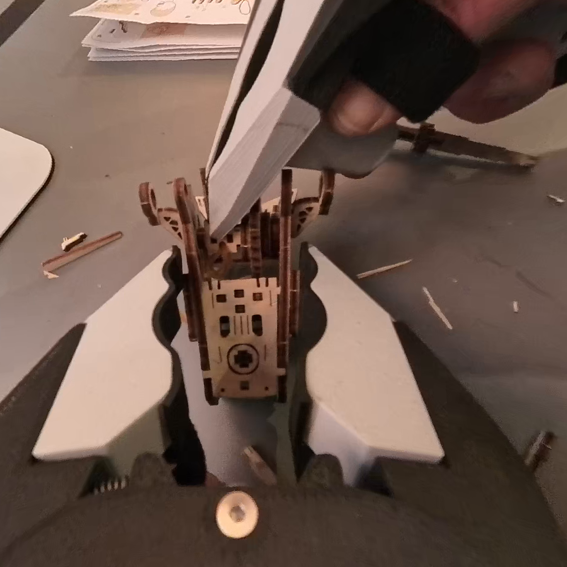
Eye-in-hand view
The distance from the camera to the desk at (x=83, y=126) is 0.240m.
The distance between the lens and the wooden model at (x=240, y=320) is 0.133m.
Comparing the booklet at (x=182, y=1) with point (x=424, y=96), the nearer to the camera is point (x=424, y=96).
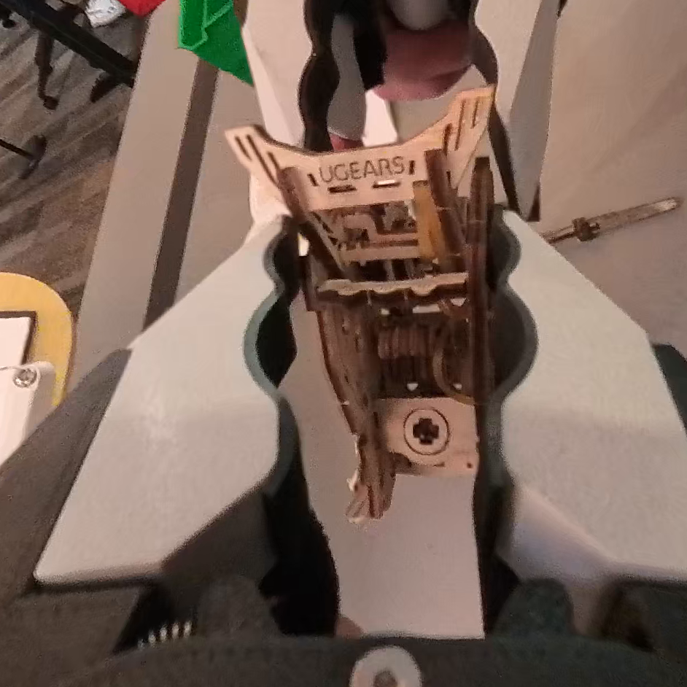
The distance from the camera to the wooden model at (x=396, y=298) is 0.131m.
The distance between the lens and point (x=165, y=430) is 0.082m.
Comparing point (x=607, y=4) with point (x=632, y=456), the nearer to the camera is point (x=632, y=456).
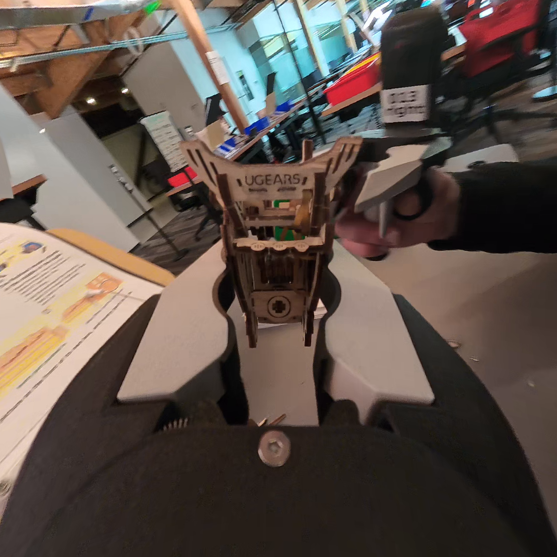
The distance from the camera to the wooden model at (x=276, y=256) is 0.106m.
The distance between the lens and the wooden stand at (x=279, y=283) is 0.125m.
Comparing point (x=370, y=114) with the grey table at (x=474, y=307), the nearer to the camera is the grey table at (x=474, y=307).
